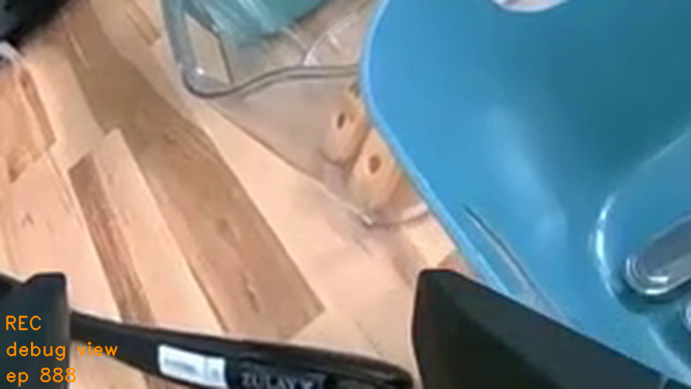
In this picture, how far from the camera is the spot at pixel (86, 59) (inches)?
23.7 inches
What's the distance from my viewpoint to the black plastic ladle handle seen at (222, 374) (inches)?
13.2 inches
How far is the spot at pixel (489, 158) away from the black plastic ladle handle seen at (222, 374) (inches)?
5.4 inches
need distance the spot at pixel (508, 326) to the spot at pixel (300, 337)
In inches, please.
10.7 inches
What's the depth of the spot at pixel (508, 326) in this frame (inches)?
3.6 inches
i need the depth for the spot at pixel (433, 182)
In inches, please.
8.2 inches
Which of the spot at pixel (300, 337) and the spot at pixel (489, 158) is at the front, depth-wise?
the spot at pixel (489, 158)
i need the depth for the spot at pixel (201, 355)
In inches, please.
13.5 inches
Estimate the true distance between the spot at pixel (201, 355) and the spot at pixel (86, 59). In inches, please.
13.1 inches
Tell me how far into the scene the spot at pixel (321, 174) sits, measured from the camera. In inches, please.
16.1 inches
